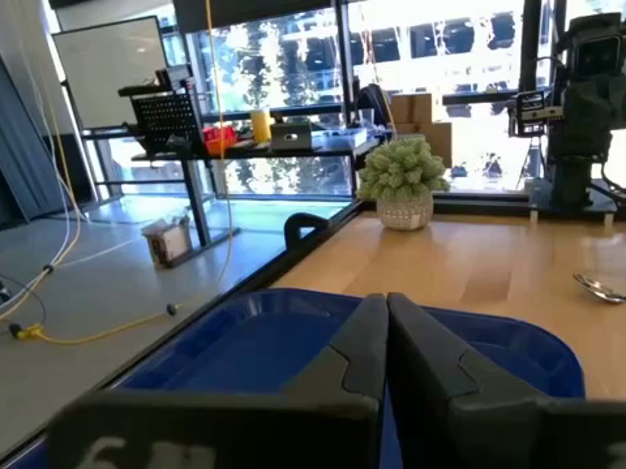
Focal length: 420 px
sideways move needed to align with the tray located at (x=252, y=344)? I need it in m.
Best guess: 0.103 m left.
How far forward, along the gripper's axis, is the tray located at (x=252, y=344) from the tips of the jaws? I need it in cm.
Something like 26.4 cm.
